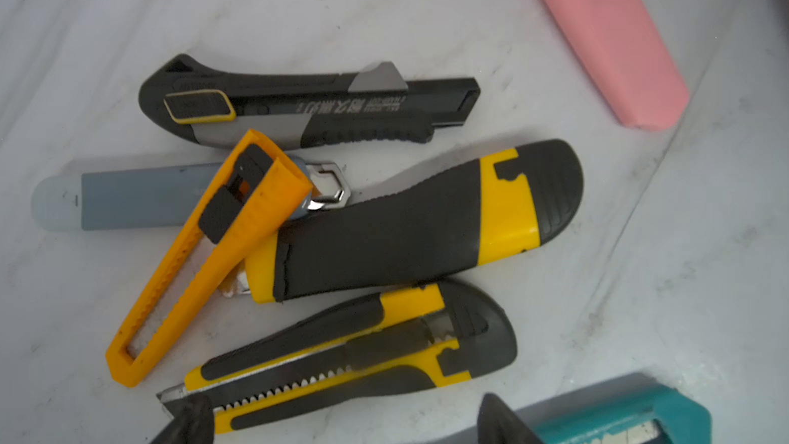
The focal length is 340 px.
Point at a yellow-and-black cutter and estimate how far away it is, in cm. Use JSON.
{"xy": [414, 338], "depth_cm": 13.6}
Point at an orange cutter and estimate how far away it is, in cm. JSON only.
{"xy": [259, 187], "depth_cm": 13.8}
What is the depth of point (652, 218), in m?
0.136
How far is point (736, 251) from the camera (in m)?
0.130
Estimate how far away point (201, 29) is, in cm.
18.1
